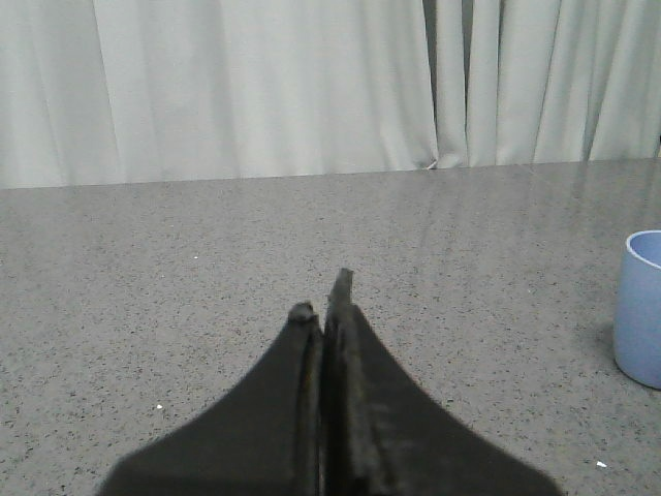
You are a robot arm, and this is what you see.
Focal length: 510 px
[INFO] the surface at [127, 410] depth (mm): 376
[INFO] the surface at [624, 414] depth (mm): 368
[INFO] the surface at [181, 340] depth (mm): 451
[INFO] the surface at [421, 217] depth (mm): 694
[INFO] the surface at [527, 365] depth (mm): 418
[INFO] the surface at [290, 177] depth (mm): 850
